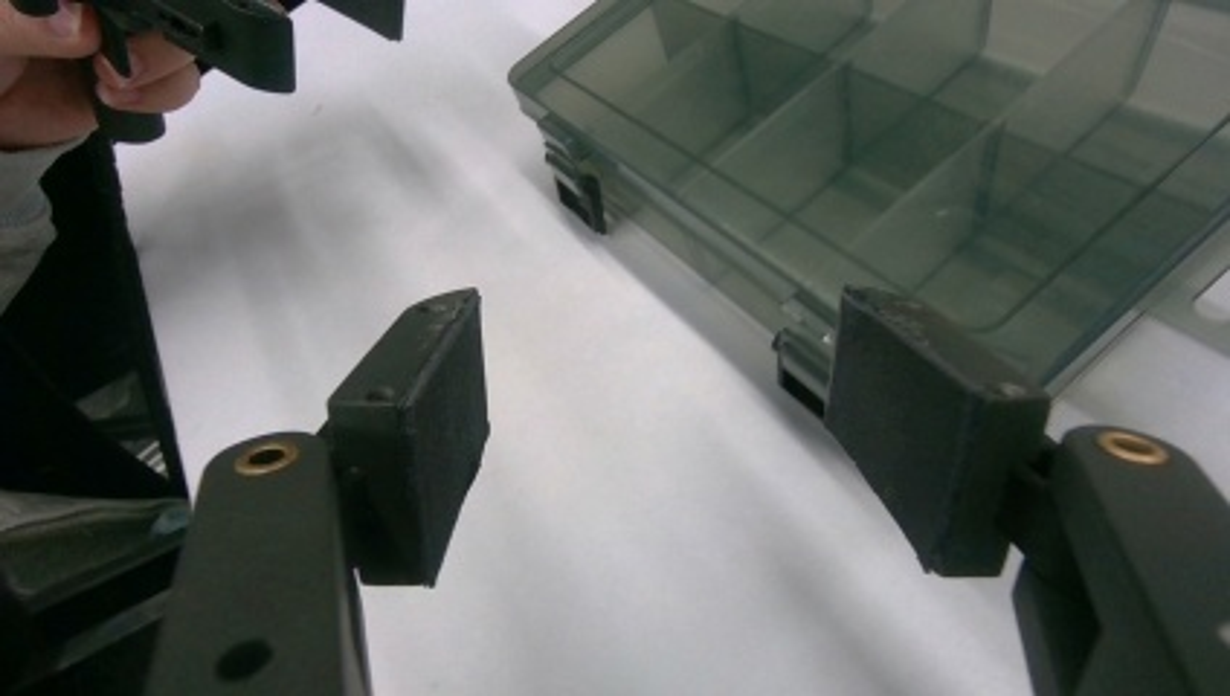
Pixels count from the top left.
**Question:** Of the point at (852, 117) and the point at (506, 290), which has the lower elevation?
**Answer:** It's the point at (506, 290).

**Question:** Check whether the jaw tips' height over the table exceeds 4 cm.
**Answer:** Yes.

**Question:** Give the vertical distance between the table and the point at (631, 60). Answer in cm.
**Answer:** Its height is 2.4 cm.

